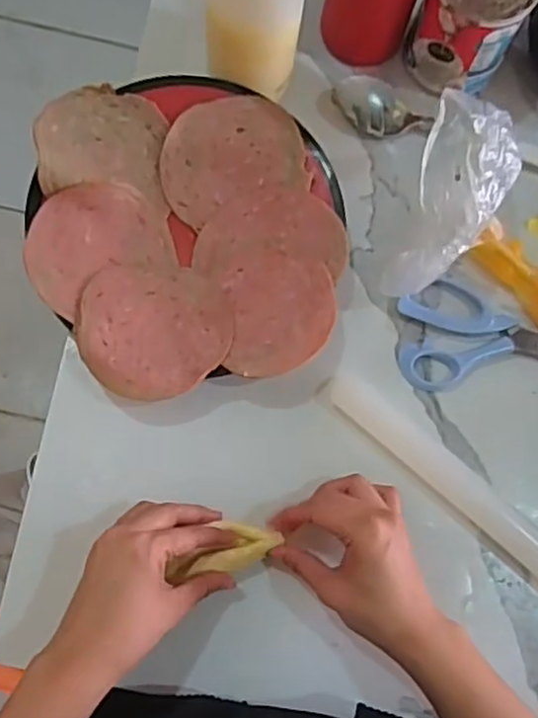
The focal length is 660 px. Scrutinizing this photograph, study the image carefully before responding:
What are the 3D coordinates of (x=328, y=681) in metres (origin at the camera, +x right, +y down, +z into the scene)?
(0.041, 0.220, 0.428)

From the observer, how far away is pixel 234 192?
512mm

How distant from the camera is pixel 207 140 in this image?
0.509 metres

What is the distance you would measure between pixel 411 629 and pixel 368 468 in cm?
12.7

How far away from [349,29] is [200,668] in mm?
471

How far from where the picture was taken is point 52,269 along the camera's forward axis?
0.465 metres

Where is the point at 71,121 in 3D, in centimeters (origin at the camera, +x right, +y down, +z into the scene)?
(-13.7, -16.1, 48.6)

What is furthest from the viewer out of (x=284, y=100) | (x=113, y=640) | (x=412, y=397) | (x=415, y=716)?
(x=284, y=100)

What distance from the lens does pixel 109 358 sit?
1.457 feet

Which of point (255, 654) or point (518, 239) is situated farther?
point (518, 239)

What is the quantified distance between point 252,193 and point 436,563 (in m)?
0.300

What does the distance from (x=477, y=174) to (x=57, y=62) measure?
4.351 feet

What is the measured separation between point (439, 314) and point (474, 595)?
0.669 feet

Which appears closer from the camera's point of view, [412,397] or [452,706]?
[452,706]

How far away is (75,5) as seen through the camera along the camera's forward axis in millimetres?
1548

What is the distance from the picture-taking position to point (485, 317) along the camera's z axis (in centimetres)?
49.4

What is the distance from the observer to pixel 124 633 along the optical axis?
36.1 centimetres

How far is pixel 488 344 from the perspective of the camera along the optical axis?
49.2 cm

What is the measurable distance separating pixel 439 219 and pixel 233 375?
16.5 centimetres

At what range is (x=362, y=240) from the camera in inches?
20.40

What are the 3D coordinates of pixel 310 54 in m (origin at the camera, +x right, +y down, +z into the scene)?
(0.031, -0.229, 0.550)

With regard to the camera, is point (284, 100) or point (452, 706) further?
point (284, 100)

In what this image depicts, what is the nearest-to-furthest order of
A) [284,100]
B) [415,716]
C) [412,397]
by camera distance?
[415,716], [412,397], [284,100]
